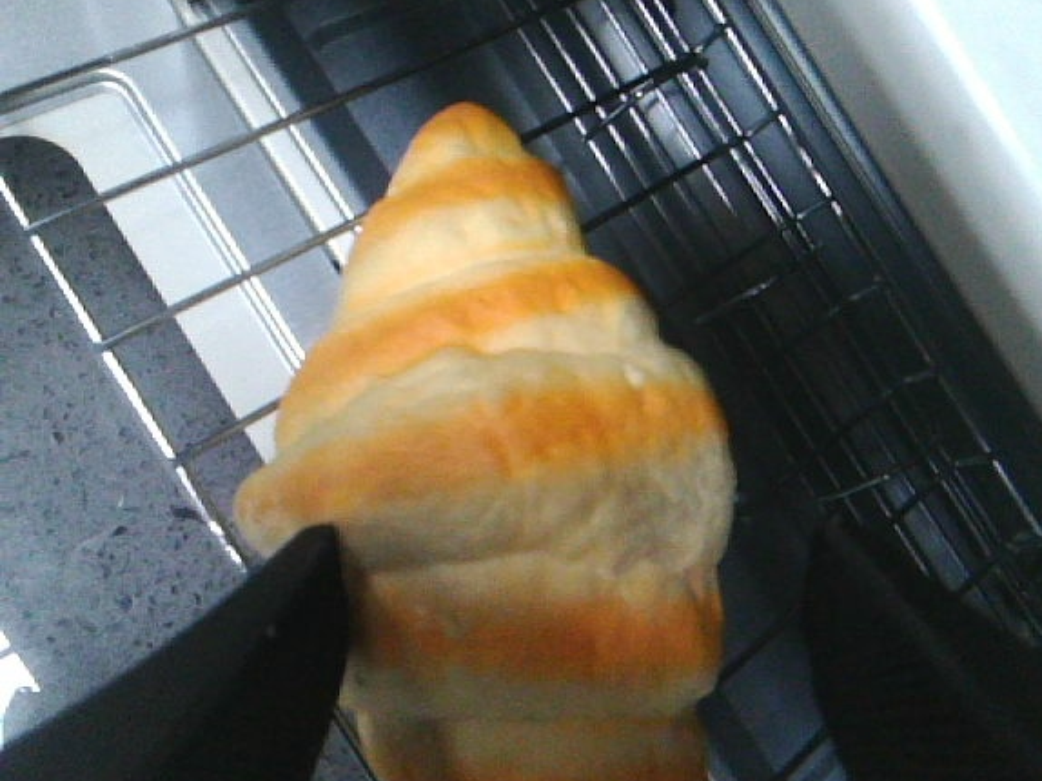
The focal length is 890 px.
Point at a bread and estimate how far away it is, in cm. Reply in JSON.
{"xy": [514, 460], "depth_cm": 11.9}
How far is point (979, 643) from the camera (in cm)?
8.2
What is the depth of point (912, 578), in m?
0.096
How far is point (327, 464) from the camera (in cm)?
12.3
